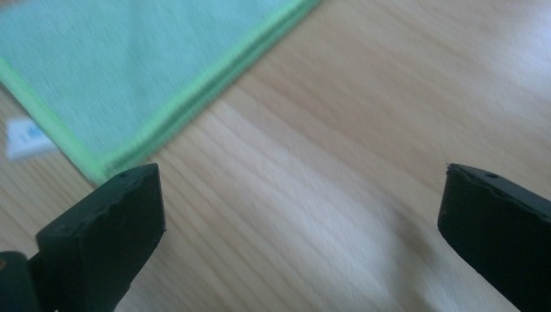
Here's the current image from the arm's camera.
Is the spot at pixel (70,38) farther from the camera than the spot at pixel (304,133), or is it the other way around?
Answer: The spot at pixel (70,38)
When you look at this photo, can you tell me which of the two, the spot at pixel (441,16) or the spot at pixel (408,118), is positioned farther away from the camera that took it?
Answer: The spot at pixel (441,16)
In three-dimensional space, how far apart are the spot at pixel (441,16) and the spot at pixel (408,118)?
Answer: 0.076 m
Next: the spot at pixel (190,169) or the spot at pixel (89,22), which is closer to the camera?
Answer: The spot at pixel (190,169)
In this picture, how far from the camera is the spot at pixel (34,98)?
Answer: 0.141 m
